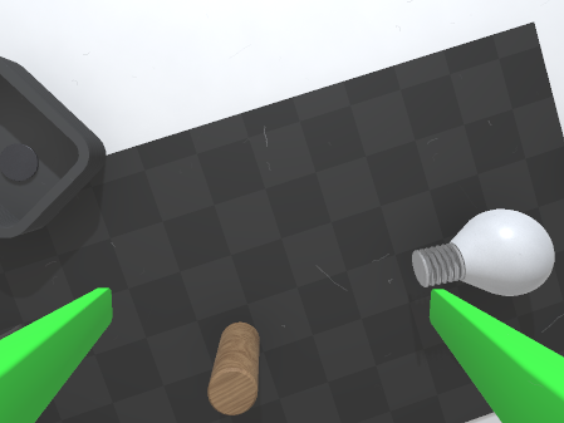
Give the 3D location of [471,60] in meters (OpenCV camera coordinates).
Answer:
(0.141, -0.112, 0.275)

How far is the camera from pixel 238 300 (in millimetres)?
292

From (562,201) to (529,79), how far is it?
0.097 metres

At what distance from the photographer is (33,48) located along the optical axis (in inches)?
10.40

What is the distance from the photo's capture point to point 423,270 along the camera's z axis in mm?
255

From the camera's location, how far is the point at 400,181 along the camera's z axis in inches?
11.22

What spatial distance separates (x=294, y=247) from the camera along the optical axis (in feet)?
0.947

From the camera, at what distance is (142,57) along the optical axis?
0.268 meters

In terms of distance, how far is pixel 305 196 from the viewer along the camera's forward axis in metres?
0.284

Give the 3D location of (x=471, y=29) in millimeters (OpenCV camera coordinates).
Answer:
(141, -135, 274)

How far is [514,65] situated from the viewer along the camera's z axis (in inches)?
10.88

